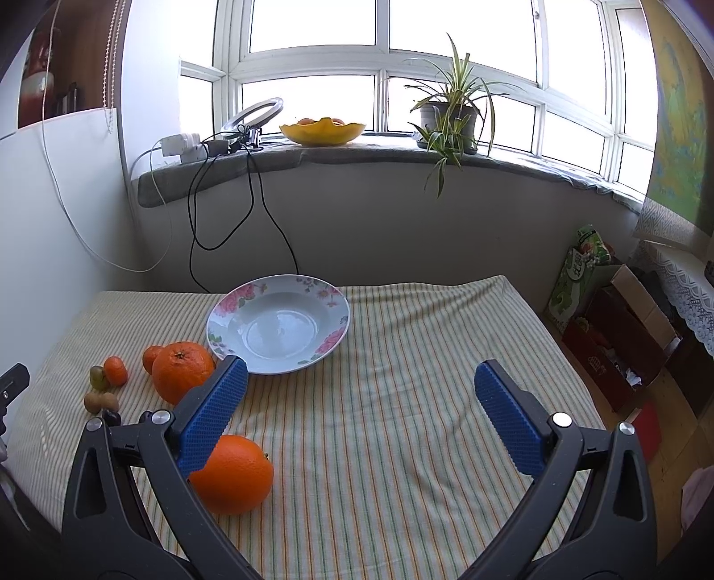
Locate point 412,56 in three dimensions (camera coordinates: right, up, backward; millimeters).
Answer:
(241, 1021, -918)

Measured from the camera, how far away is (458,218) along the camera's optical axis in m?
0.577

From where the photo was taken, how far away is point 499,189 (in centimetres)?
54.3

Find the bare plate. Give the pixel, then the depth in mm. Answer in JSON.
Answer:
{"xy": [222, 312], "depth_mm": 327}

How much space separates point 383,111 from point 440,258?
0.864 metres

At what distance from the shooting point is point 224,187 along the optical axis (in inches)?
19.70

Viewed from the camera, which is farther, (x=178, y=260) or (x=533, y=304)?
(x=533, y=304)

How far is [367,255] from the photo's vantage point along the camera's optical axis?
0.614 metres

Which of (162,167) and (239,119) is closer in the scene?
(162,167)

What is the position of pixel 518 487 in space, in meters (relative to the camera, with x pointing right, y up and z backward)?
(0.142, -0.183, -0.161)

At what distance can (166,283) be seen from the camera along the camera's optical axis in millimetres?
609

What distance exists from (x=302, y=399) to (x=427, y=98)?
57.6 cm

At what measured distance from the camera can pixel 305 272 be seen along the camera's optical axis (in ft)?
2.059

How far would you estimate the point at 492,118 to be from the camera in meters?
0.451

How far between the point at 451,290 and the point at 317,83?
114.5 centimetres

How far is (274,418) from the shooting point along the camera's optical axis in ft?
0.770

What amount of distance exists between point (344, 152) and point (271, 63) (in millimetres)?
896

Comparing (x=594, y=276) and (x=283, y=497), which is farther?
(x=594, y=276)
